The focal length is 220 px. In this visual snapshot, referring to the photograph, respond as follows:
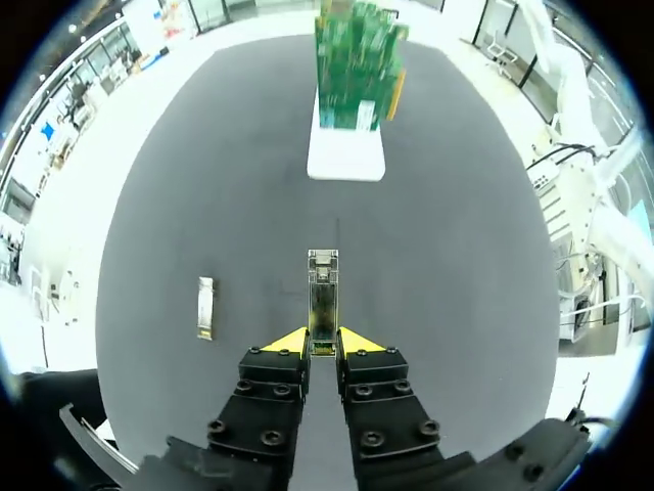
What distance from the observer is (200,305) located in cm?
16.9

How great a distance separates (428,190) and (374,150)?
7.4 centimetres

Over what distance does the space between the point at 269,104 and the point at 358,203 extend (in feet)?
0.687

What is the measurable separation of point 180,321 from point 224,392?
82 mm

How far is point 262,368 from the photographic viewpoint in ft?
0.252

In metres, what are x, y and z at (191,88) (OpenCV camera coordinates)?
(-0.302, -0.352, 0.298)

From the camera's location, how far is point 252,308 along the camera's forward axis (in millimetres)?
176

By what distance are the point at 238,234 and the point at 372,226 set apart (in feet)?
0.422

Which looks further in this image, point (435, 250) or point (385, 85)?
point (435, 250)

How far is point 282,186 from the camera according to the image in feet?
0.693

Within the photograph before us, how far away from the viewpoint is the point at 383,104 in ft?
0.502

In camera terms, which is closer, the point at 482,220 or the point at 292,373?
the point at 292,373

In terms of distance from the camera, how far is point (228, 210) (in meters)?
0.204

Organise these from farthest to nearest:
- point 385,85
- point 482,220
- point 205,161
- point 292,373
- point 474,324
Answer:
point 205,161, point 482,220, point 474,324, point 385,85, point 292,373

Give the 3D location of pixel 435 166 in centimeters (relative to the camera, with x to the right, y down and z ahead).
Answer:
(12.9, -10.0, 22.3)

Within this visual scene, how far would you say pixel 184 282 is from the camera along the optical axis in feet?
0.593

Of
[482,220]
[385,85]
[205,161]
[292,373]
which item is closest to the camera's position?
[292,373]

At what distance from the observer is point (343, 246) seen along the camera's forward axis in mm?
193

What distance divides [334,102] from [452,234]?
17.1cm

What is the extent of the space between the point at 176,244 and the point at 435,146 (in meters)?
0.336

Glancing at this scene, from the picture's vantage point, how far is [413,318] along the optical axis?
17.3cm

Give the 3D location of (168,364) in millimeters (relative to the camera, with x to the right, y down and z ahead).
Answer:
(-169, 121, 153)

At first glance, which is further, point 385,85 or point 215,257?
point 215,257
